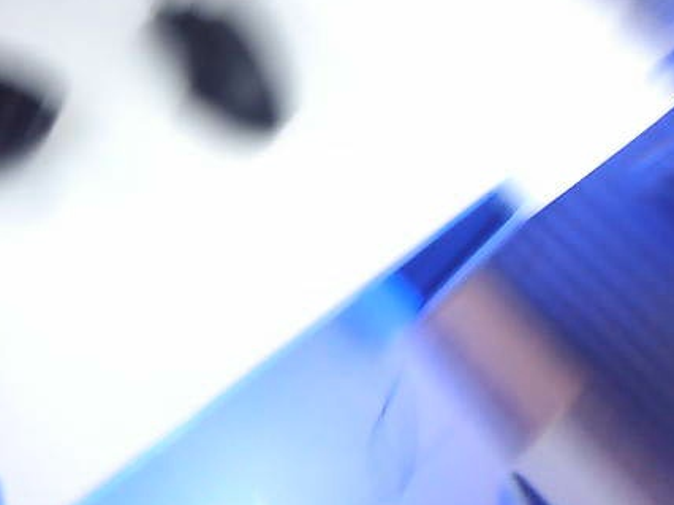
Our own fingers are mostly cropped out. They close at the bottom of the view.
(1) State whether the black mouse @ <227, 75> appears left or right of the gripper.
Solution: Left
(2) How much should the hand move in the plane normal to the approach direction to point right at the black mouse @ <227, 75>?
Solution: Left 4.4 cm; down 5.7 cm
